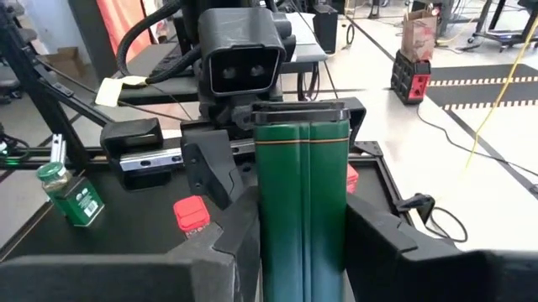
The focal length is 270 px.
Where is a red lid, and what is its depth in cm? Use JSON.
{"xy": [191, 212], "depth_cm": 44.5}
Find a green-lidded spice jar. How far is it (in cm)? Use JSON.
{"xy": [70, 190], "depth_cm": 50.2}
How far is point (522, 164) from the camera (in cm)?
204.4
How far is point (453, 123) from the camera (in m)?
2.56
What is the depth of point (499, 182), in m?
1.87
